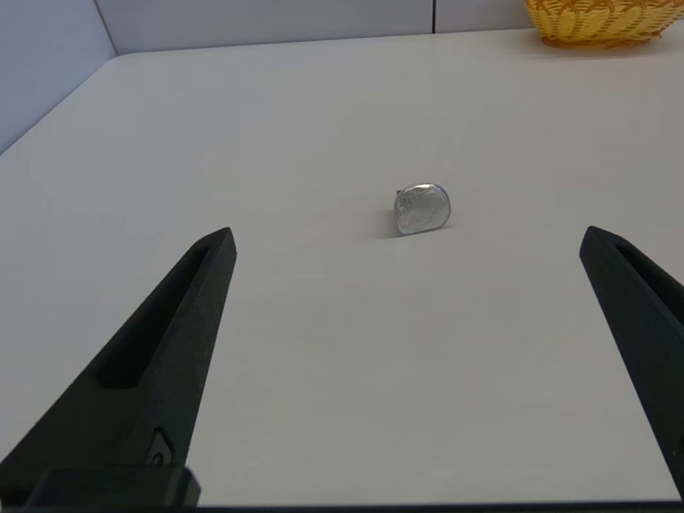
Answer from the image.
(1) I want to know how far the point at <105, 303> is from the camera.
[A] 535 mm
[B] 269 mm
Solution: B
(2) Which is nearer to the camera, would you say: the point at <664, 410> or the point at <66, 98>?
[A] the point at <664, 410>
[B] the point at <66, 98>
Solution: A
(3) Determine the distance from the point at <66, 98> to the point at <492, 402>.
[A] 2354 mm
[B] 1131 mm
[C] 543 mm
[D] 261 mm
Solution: C
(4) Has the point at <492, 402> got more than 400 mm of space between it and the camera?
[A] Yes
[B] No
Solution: B
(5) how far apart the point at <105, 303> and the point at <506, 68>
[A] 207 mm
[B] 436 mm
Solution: B
